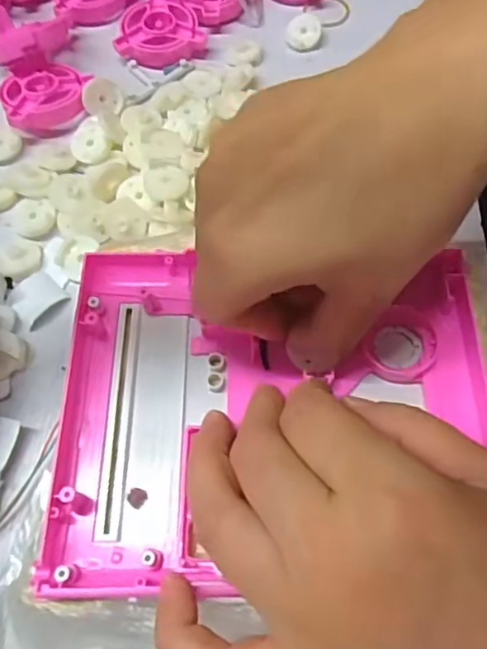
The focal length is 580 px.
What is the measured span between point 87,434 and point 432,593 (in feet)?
0.459

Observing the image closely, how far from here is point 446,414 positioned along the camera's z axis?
0.744 feet

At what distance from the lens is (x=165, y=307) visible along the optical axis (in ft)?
0.821

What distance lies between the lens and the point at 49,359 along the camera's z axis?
278mm

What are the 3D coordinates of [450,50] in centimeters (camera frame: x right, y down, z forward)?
(6.0, -7.9, 16.1)

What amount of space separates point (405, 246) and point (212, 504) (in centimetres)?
9.9

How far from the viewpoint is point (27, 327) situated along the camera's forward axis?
0.283 meters

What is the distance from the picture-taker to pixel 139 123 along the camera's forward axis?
1.068 feet

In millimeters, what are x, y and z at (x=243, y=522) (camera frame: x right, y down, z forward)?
(0, 59, 177)

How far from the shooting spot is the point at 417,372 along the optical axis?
9.24 inches

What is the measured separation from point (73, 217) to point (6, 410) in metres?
0.102

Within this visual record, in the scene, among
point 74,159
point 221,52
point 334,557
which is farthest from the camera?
point 221,52

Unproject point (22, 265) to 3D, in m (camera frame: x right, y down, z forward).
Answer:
(-0.111, -0.030, 0.294)

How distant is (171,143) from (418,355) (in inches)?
6.89

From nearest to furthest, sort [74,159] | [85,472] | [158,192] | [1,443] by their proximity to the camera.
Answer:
[85,472], [1,443], [158,192], [74,159]

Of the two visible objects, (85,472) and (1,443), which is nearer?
(85,472)

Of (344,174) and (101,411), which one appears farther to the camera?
(101,411)

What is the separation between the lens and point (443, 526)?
14.8 cm

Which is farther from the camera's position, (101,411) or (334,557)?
(101,411)

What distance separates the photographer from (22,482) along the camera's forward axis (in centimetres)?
25.5

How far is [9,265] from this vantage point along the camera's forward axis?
0.966ft

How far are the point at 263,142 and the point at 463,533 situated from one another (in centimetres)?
12.4

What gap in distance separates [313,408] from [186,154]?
18.2 cm
